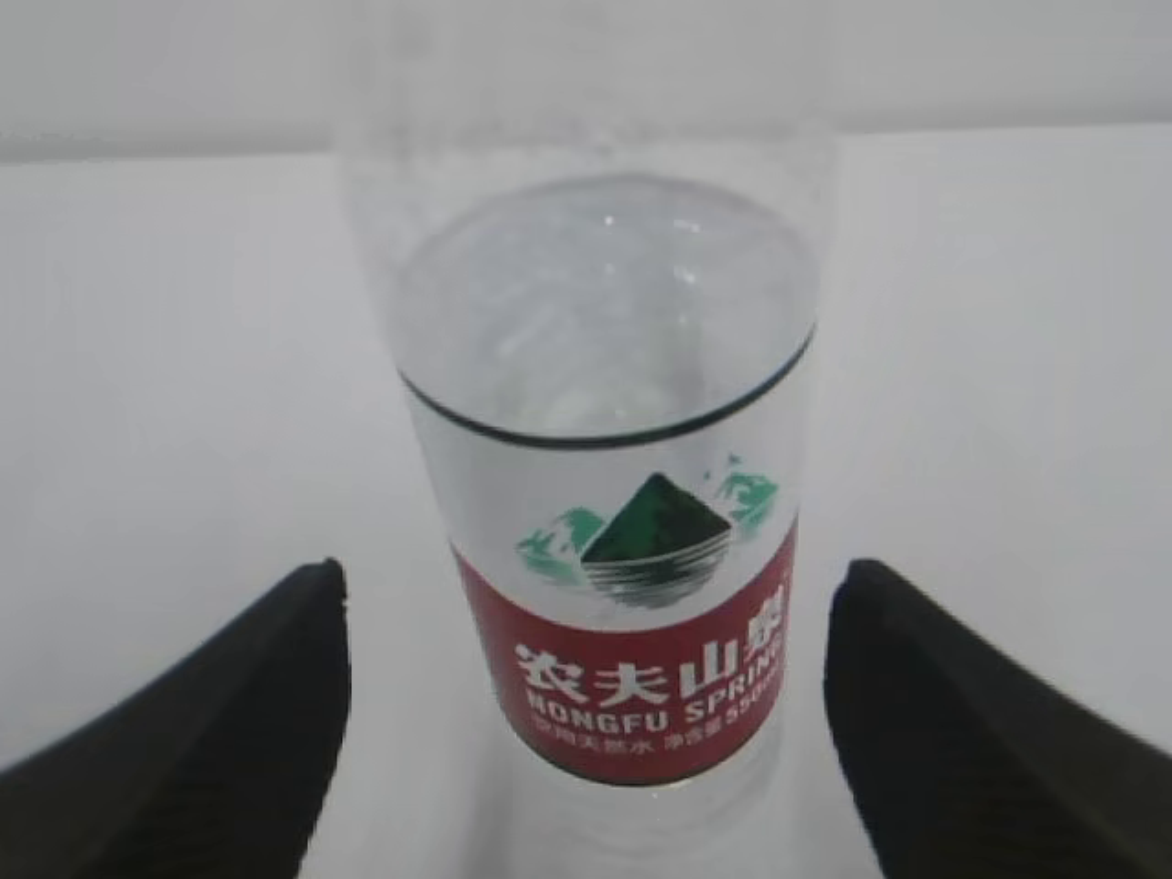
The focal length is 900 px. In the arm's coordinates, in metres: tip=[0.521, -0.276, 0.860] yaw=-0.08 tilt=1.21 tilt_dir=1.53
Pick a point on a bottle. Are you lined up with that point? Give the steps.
Bottle: pixel (614, 531)
Spot straight below the gripper: (589, 639)
Offset right in the picture ≈ 0.006 m
Offset up in the picture ≈ 0.003 m
Picture right, in the arm's axes = (cos(yaw), sin(yaw)) = (cos(-0.08), sin(-0.08)) = (0.997, -0.080)
Picture up, in the arm's axes = (-sin(yaw), cos(yaw)) = (0.080, 0.997)
Move = offset right × picture right + offset up × picture up = 0.006 × (0.997, -0.080) + 0.003 × (0.080, 0.997) = (0.006, 0.003) m
Goal = tip + move = (0.521, -0.276) + (0.006, 0.003) = (0.527, -0.273) m
Length of the move = √(0.006² + 0.003²) = 0.007 m
Lined up (within 0.02 m)? 0.007 < 0.02, so yes
